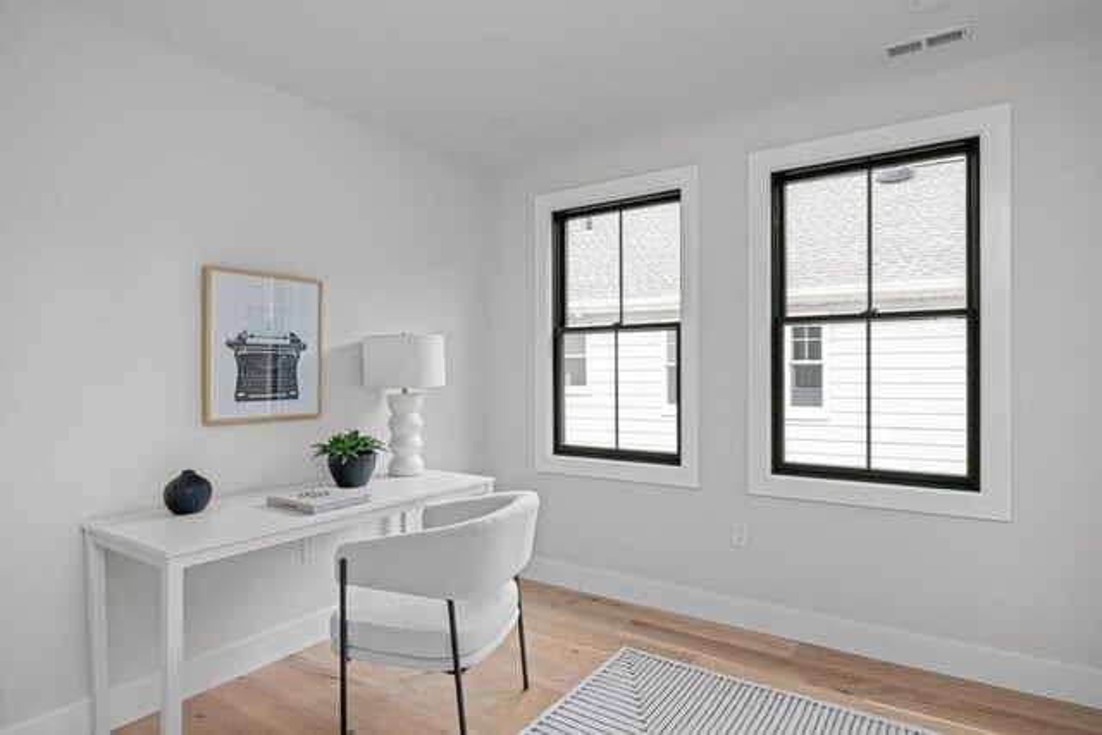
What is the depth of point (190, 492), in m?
2.27
